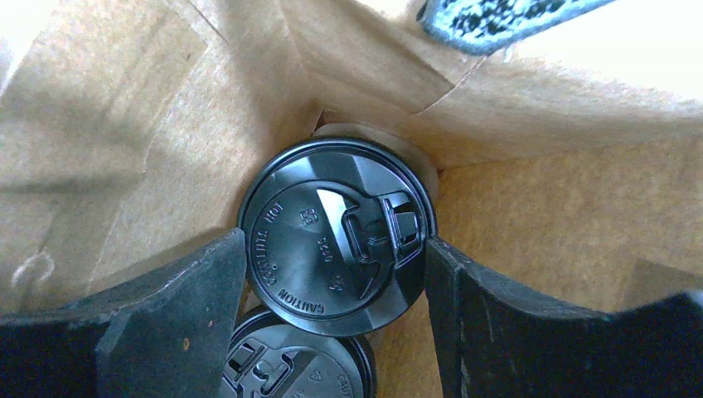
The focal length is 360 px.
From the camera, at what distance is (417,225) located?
140 millimetres

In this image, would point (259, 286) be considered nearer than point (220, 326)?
No

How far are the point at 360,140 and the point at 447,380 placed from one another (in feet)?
0.286

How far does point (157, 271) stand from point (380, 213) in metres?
0.080

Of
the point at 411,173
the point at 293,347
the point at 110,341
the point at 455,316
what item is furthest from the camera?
the point at 293,347

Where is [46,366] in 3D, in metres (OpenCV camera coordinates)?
(-0.047, 0.026, 0.055)

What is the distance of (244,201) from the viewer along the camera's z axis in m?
0.145

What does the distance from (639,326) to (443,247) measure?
8.2cm

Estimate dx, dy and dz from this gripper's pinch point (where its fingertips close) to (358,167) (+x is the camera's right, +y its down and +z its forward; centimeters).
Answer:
(1.0, -3.0, -1.1)

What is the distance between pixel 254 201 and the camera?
0.143 meters

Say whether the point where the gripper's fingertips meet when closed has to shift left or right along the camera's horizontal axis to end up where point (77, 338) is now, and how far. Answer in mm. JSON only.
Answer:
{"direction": "left", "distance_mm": 38}

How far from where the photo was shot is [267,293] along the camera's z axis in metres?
0.146

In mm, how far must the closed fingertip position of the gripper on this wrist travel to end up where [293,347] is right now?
57

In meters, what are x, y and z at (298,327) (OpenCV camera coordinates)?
(-0.021, 0.055, 0.148)

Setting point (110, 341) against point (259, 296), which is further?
point (259, 296)

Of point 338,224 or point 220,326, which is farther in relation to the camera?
point 338,224

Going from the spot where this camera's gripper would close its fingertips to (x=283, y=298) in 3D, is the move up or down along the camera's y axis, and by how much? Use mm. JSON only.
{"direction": "down", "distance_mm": 24}

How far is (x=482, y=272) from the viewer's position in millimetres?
97

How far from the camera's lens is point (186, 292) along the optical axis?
94 mm

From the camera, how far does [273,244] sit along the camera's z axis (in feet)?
0.474

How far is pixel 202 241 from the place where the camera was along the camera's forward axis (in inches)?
5.42

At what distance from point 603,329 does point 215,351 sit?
108mm

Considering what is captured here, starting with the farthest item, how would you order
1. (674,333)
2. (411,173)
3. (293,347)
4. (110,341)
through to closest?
1. (293,347)
2. (411,173)
3. (110,341)
4. (674,333)

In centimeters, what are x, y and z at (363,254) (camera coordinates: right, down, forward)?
(0.6, 2.3, 14.3)

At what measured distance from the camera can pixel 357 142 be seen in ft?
0.450

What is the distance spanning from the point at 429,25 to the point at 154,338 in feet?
0.282

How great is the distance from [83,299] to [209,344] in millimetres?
40
